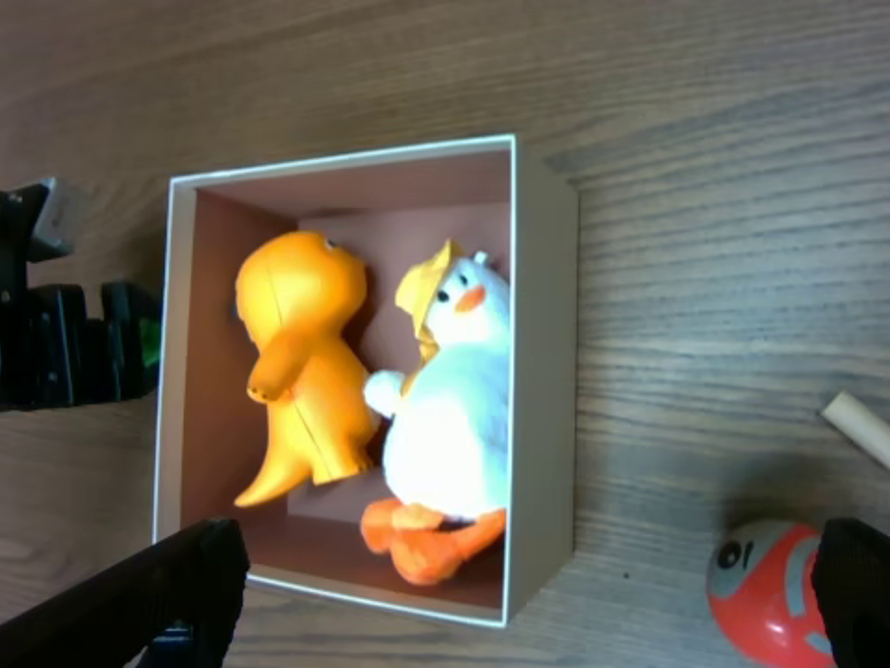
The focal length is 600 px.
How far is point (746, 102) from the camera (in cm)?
29.2
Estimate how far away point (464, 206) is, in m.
0.343
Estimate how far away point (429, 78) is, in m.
0.359
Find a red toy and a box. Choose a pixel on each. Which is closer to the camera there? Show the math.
Red toy: pixel (762, 563), depth ≈ 23.0 cm
Box: pixel (401, 197), depth ≈ 32.7 cm
Compare the depths: 23.0 < 32.7
Answer: red toy
